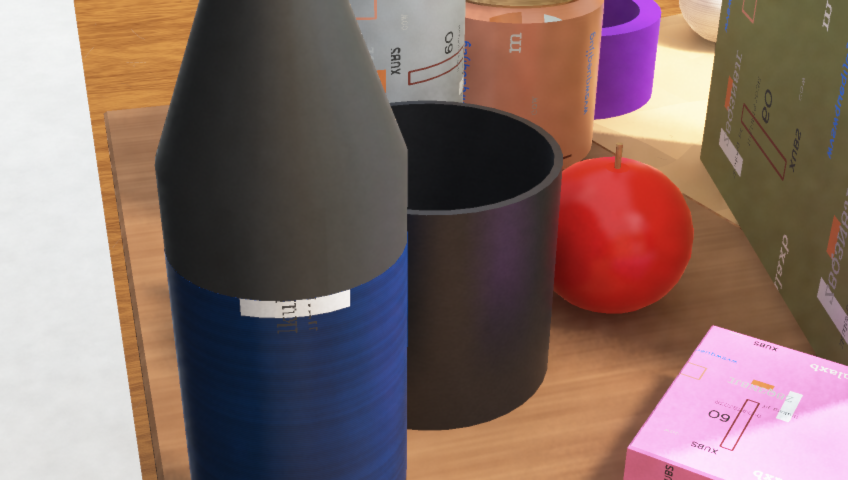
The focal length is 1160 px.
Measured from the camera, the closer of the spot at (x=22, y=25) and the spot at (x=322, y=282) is the spot at (x=322, y=282).
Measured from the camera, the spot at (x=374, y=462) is 11.8 inches away.
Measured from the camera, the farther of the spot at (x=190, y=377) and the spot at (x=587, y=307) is the spot at (x=587, y=307).
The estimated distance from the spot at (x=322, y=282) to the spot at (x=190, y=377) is 1.9 inches.
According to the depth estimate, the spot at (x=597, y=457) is 15.5 inches from the camera.
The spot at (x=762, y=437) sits 14.2 inches from the camera.
